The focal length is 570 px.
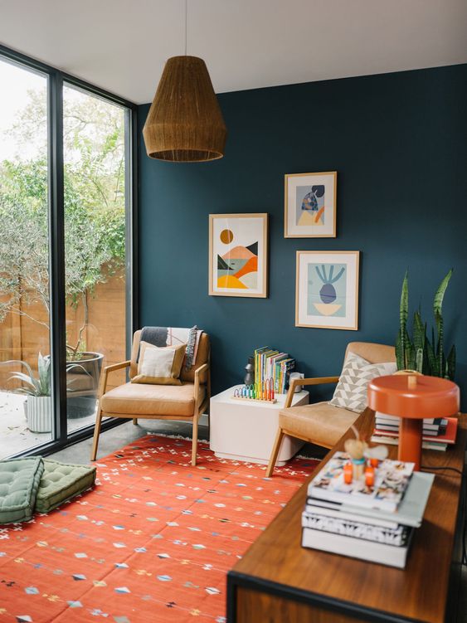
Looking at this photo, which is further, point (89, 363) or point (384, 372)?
point (89, 363)

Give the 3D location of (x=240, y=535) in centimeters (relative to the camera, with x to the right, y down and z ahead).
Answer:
(4, 116, 296)

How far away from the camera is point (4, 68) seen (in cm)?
370

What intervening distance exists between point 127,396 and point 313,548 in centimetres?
269

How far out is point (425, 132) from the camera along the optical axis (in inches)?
155

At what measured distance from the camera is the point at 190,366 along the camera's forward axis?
452 centimetres

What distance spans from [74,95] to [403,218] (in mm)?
2591

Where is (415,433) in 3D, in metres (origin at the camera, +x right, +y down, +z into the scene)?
(0.60, 0.40, 1.90)

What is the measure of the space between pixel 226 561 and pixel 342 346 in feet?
6.64

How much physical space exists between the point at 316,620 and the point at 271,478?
7.92ft

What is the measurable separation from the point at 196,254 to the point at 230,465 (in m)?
1.78

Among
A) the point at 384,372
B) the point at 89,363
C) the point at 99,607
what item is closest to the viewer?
the point at 99,607

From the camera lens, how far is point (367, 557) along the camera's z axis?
144cm

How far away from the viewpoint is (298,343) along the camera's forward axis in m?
4.45

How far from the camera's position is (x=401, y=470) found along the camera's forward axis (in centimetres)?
162

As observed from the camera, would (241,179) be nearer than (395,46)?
No

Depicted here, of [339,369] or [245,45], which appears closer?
[245,45]

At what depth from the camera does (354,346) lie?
404 centimetres

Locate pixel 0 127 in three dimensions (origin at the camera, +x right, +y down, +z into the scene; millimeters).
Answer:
(-1494, -1180, 3668)

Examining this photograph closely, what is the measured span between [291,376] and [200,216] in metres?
1.53

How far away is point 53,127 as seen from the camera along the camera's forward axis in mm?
4047

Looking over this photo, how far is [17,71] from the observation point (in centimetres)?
379

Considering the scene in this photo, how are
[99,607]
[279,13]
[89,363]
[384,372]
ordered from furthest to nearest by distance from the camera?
[89,363]
[384,372]
[279,13]
[99,607]
